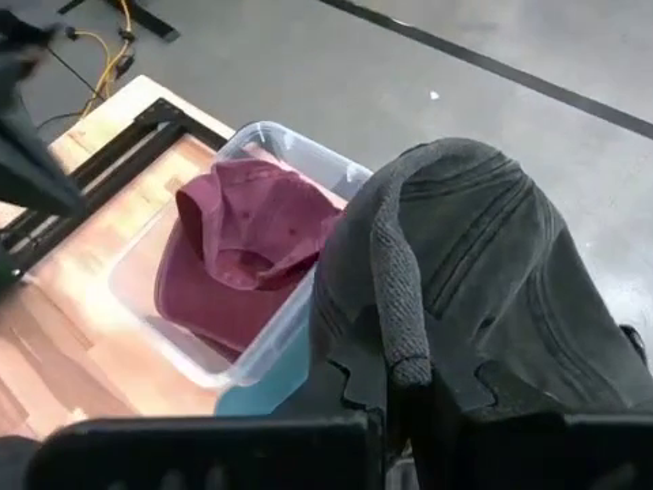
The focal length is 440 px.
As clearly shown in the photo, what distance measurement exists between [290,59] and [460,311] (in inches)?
85.64

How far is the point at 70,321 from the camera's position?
0.592m

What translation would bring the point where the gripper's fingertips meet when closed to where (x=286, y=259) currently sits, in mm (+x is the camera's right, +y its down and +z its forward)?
(-60, -3, 377)

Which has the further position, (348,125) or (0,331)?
(348,125)

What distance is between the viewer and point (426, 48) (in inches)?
78.82

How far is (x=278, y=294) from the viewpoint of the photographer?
0.498m

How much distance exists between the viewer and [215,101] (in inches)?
80.90

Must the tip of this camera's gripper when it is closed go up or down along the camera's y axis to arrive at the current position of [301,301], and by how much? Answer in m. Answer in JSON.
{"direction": "down", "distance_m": 0.031}

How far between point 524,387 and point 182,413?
0.515 meters

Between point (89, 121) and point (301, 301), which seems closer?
point (301, 301)

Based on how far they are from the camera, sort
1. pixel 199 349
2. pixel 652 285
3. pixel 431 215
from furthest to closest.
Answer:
pixel 652 285, pixel 199 349, pixel 431 215

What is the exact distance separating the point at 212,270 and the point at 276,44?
1981mm

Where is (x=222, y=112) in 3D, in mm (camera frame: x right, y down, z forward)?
(-466, -598, 2017)

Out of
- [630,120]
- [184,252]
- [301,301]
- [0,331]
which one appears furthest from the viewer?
[630,120]

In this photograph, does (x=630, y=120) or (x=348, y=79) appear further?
(x=348, y=79)

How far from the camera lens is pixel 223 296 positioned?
505mm

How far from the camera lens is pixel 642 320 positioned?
49.80 inches

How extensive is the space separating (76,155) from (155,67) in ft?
5.753

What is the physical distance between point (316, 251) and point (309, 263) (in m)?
0.016

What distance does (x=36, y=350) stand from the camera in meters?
0.580

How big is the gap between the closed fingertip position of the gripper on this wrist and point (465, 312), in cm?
5.7

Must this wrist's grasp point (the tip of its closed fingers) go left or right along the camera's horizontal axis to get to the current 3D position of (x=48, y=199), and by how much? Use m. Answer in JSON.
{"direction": "left", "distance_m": 0.159}

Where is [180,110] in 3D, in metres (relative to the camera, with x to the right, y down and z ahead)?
(-0.237, -0.218, 0.731)

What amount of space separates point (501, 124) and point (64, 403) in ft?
5.536

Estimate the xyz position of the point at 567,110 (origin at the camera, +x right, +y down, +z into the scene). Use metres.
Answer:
(0.962, -0.534, 1.693)

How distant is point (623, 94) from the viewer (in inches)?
66.22

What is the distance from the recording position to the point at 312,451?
35 millimetres
